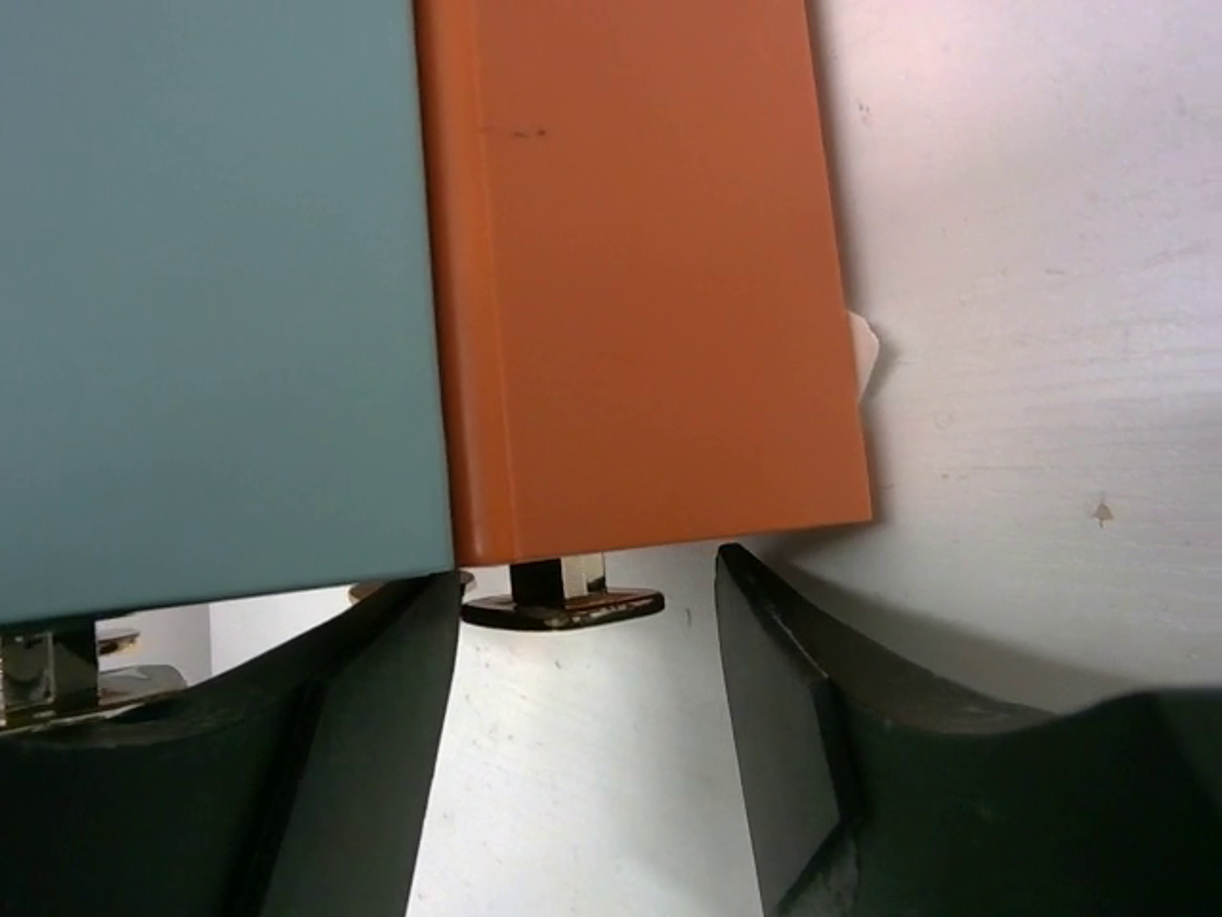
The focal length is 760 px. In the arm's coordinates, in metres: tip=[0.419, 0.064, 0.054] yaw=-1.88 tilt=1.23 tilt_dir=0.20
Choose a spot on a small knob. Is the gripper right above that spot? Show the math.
Small knob: pixel (564, 604)
Spot straight below the gripper: (692, 557)
Error right in the picture ~ 0.023 m, ignoring height (the point only appears left of the landing spot because of the viewpoint)
Error up in the picture ~ -0.005 m
Picture right, in the arm's axes = (cos(yaw), sin(yaw)) = (cos(-1.88), sin(-1.88)) = (-0.304, -0.953)
Picture up, in the arm's axes = (-sin(yaw), cos(yaw)) = (0.953, -0.304)
Move = error right * picture right + error up * picture up = 0.023 * (-0.304, -0.953) + (-0.005) * (0.953, -0.304) = (-0.012, -0.020) m
New position = tip + move = (0.419, 0.064) + (-0.012, -0.020) = (0.407, 0.044) m
Distance to move = sqrt((-0.012)**2 + (-0.020)**2) = 0.023 m
Lined up (within 0.02 m)? 0.023 >= 0.02, so no
